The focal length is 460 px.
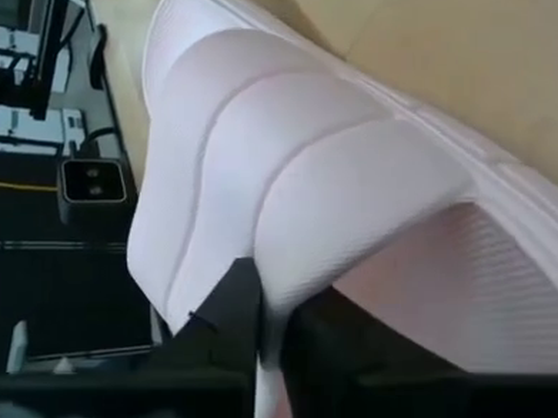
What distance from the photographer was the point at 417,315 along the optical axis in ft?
0.424

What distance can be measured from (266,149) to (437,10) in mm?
66

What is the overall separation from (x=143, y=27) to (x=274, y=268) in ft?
1.020

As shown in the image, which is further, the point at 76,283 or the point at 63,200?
the point at 76,283

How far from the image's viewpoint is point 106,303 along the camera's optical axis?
2235 millimetres

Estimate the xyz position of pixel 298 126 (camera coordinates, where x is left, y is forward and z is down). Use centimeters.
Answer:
(-0.4, 10.9, -1.9)

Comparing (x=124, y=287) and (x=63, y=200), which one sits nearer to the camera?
(x=63, y=200)

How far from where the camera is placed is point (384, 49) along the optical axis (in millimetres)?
148

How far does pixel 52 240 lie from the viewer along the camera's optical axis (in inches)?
87.63

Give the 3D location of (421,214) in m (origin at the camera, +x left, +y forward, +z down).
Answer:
(-0.026, 0.090, 0.001)

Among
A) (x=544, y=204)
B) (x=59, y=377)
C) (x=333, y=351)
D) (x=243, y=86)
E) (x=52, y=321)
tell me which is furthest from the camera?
(x=52, y=321)

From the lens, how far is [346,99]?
0.380 ft

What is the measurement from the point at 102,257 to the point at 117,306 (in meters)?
0.263

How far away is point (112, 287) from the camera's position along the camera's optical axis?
227.5 centimetres

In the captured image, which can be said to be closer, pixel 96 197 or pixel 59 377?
pixel 59 377

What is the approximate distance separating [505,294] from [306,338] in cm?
5.4

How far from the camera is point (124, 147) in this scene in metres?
0.366

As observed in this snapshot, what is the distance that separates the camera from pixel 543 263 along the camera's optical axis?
93 millimetres

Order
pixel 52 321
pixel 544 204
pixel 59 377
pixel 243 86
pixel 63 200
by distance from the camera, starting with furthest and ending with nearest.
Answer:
pixel 52 321
pixel 63 200
pixel 243 86
pixel 544 204
pixel 59 377

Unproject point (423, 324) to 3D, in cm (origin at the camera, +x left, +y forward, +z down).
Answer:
(-3.7, 12.8, 3.0)

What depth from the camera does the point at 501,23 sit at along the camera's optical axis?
11.8cm

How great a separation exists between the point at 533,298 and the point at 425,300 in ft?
0.092

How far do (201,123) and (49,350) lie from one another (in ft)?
7.500
